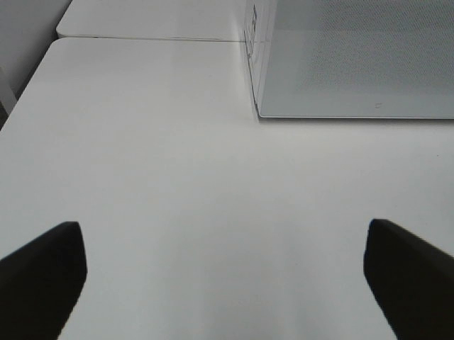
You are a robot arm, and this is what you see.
The sideways and vertical offset from the gripper's axis to the microwave at (355, 64) is 17.0 cm to the right and 2.1 cm up.
The axial distance from the jaws to the microwave at (355, 64) is 35.7 cm.
